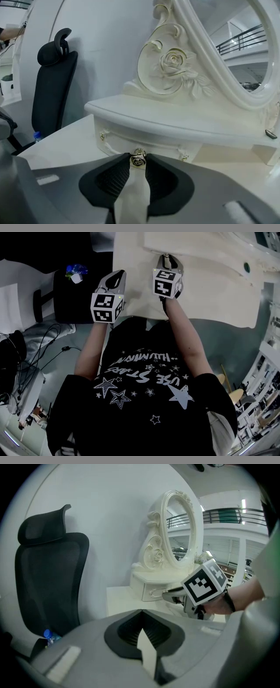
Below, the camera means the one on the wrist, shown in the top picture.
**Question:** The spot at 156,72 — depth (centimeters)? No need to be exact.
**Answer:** 19

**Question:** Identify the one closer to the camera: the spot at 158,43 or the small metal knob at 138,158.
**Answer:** small metal knob at 138,158

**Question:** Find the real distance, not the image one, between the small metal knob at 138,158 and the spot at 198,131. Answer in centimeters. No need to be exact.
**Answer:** 8

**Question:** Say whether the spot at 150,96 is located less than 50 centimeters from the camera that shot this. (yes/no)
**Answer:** Yes.

